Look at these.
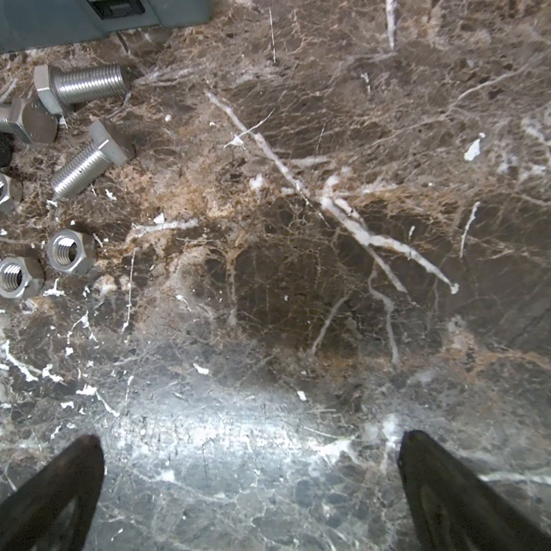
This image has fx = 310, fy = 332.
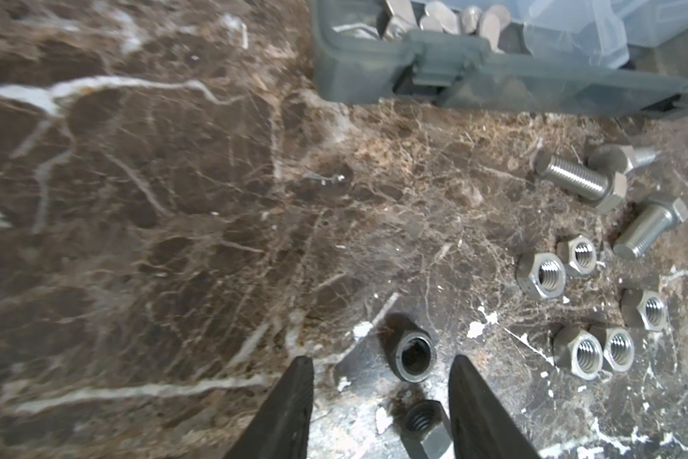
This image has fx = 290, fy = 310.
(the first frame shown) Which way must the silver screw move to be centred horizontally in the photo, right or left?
right
